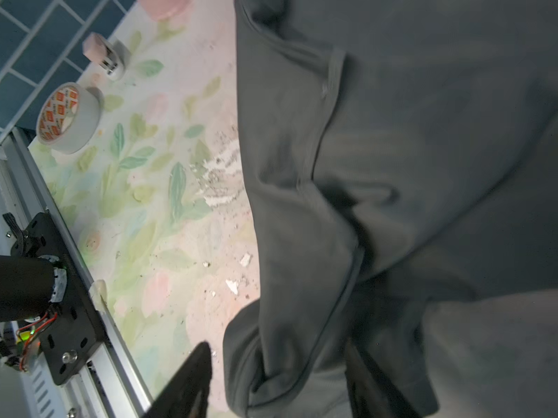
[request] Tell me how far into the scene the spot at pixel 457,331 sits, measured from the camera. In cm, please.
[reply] Roughly 15.5 cm.
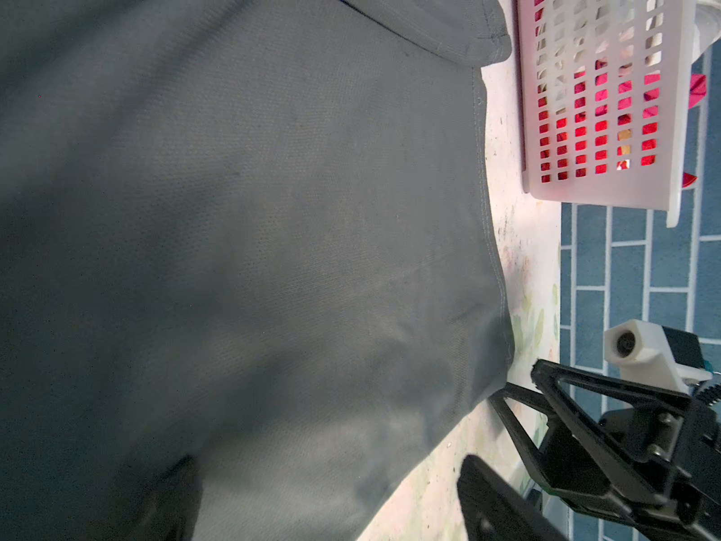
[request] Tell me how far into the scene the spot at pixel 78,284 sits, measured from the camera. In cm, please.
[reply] Roughly 6.7 cm.
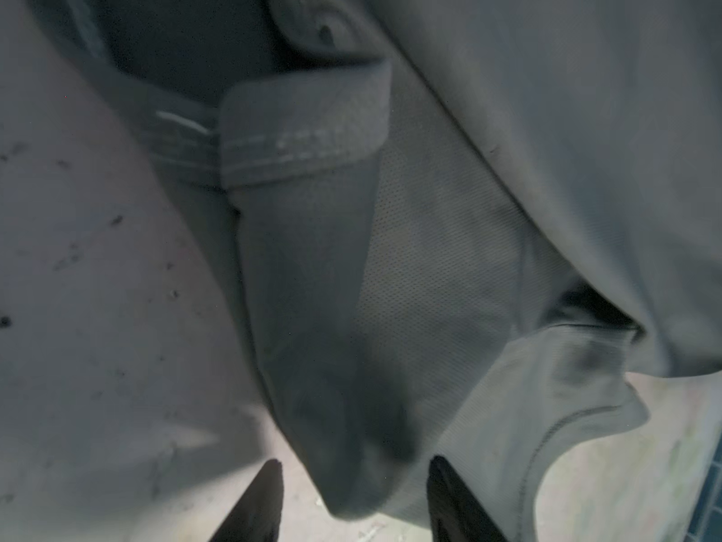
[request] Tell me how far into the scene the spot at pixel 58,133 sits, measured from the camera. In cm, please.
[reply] Roughly 6.7 cm.
